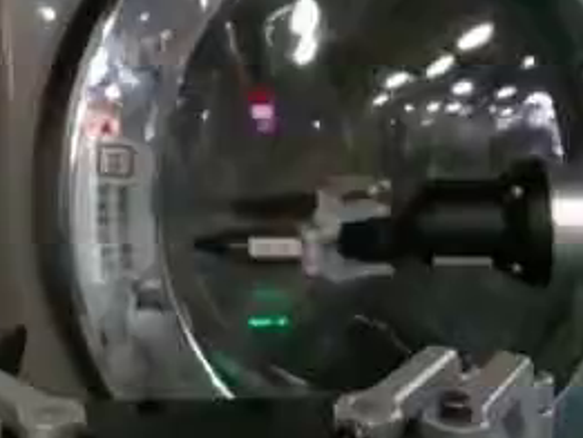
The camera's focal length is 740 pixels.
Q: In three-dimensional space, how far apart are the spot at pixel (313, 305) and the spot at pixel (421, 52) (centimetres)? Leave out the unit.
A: 22.0
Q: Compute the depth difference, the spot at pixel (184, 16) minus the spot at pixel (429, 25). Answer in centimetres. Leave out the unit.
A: -9.3
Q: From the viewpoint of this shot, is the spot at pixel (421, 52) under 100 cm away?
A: Yes
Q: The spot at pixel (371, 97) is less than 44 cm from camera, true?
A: No
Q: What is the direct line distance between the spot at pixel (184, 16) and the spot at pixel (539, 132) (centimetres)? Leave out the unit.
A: 30.8
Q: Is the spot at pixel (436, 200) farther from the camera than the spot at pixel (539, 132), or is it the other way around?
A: spot at pixel (539, 132)
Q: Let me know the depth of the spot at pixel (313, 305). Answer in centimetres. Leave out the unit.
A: 58.1
